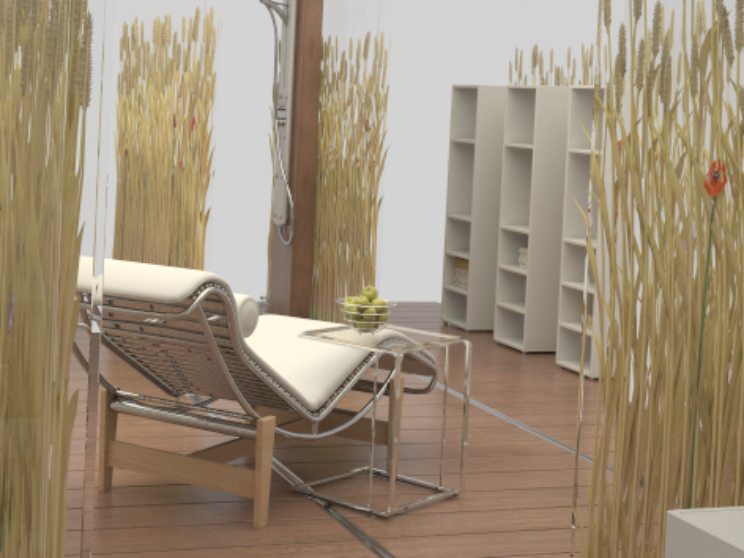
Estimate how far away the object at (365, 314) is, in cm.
471.0
